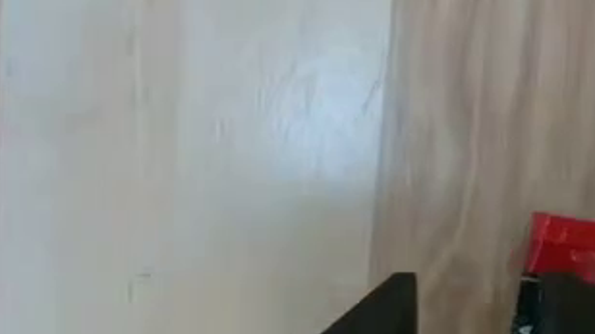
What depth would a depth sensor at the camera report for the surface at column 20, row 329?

About 15.0 centimetres from the camera.

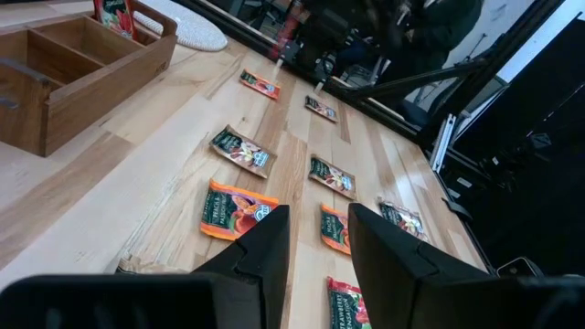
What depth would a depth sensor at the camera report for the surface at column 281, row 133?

About 44.5 centimetres from the camera.

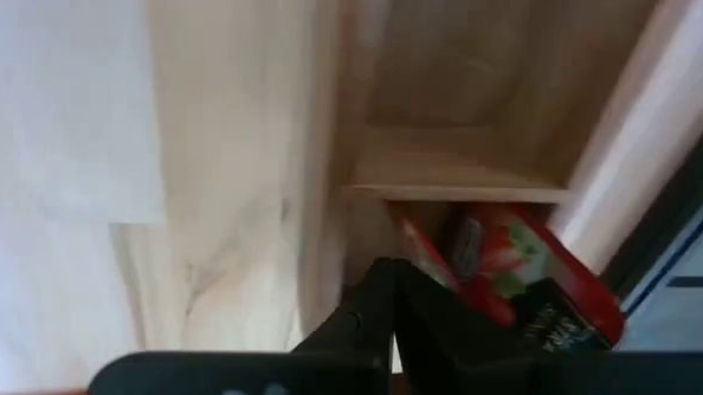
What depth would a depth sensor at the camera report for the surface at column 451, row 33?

About 12.5 centimetres from the camera.

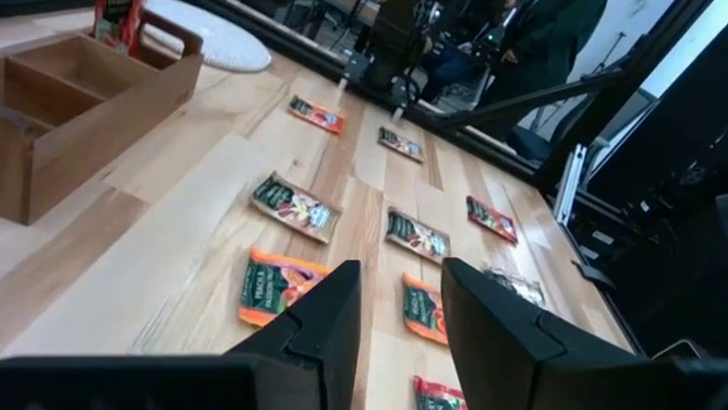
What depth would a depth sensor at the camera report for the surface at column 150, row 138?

About 34.9 centimetres from the camera.

